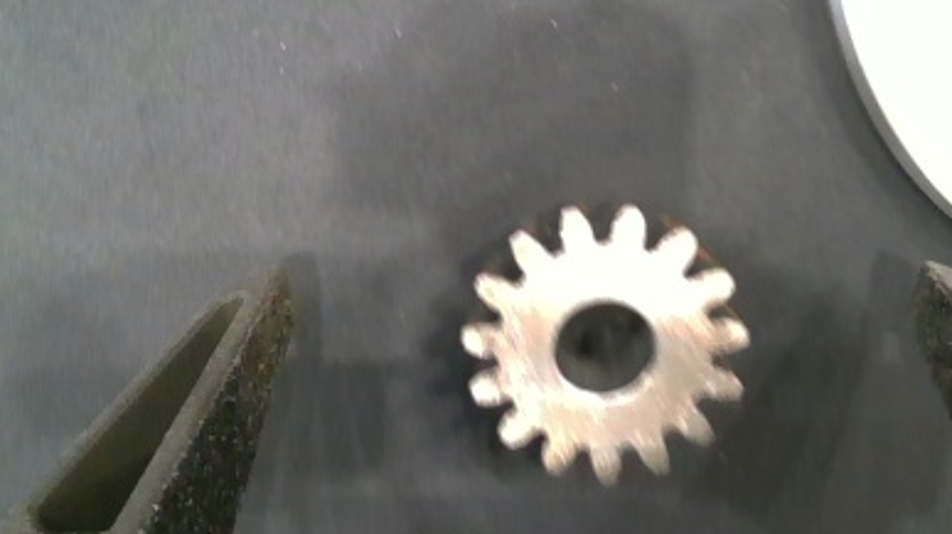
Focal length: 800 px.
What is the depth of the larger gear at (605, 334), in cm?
12.5
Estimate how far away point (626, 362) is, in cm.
12.4
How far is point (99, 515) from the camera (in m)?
0.083
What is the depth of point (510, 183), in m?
0.136
